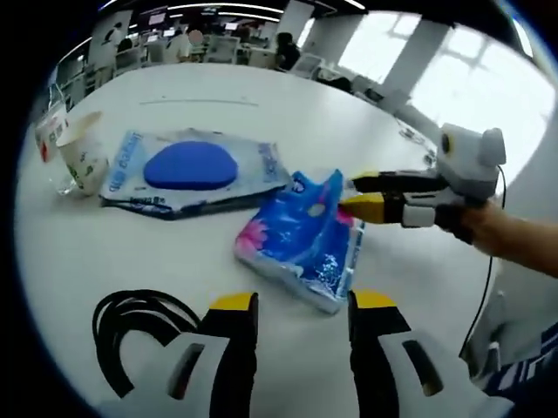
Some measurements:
Distance of the crinkly blue-and-pink plastic packet from the lens in mm? No need to be exact.
=> 147 millimeters
Would you mind estimating how wide the crinkly blue-and-pink plastic packet is in mm? No need to be exact.
=> 109 millimeters
